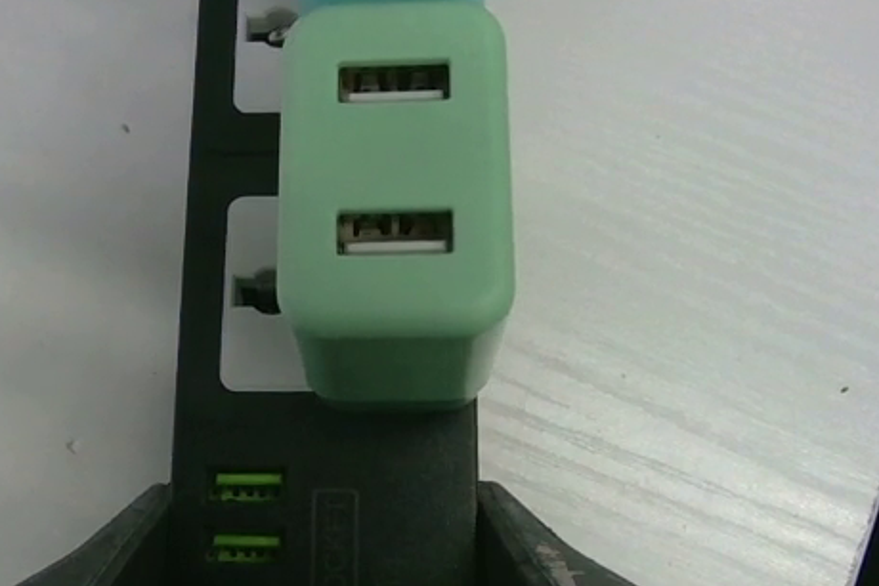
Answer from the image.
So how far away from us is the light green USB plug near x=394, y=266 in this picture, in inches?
The camera is 3.4 inches from the light green USB plug near x=394, y=266.
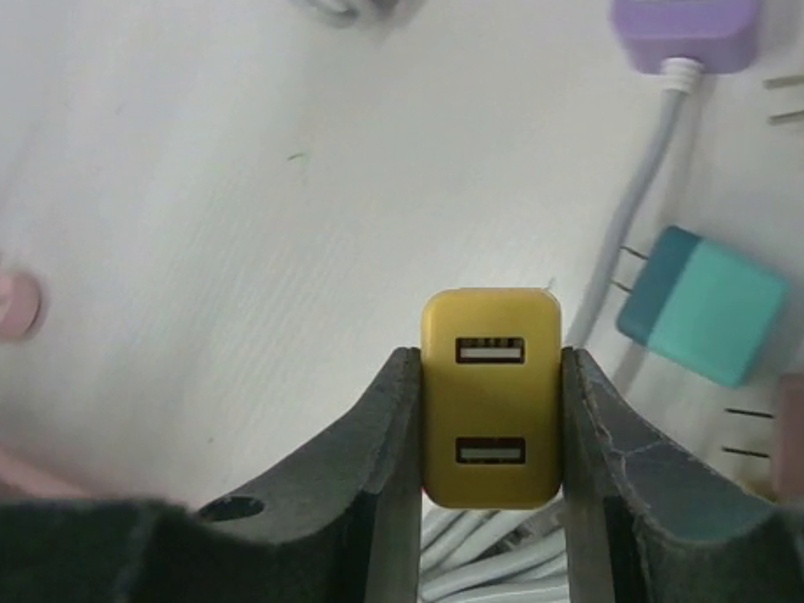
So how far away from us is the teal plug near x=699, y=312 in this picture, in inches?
The camera is 9.6 inches from the teal plug near x=699, y=312.
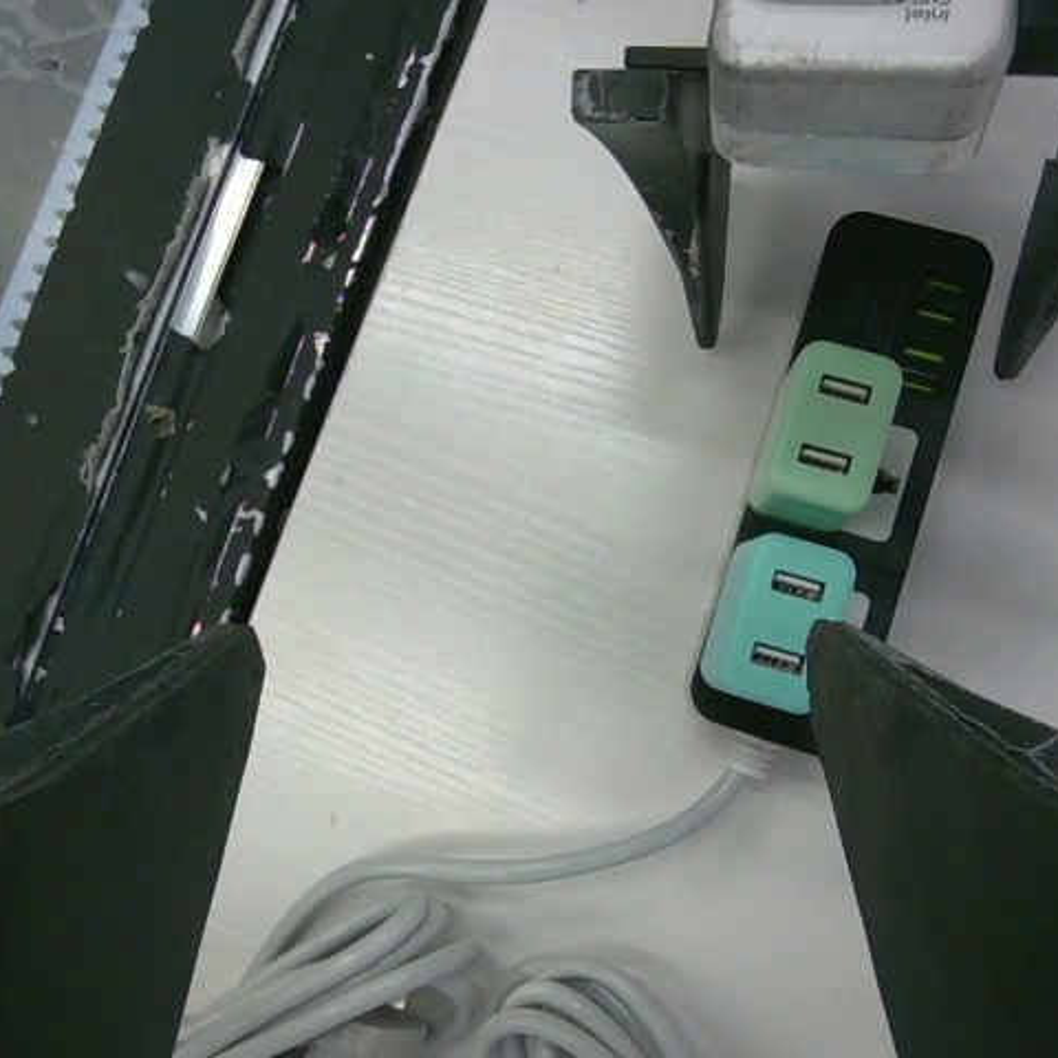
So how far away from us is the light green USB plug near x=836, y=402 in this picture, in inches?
The camera is 9.1 inches from the light green USB plug near x=836, y=402.
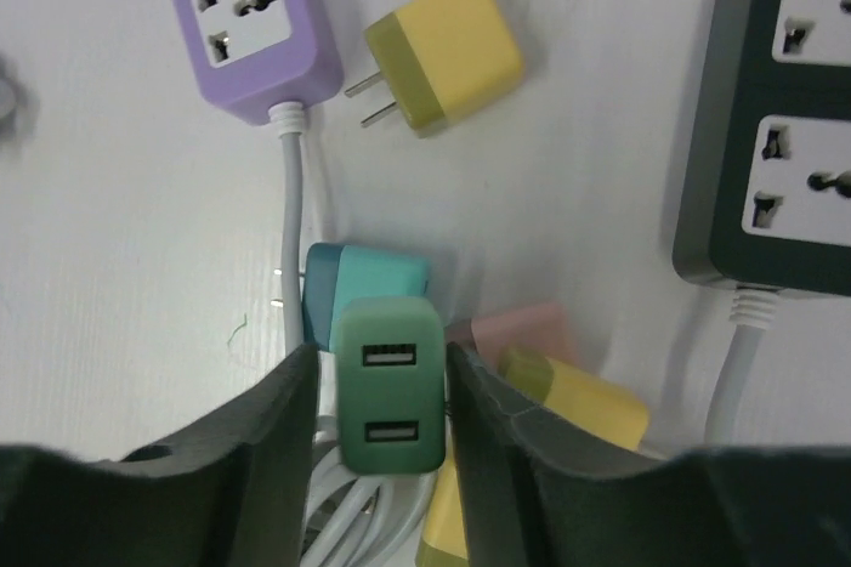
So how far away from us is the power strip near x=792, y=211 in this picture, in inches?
The camera is 5.8 inches from the power strip near x=792, y=211.
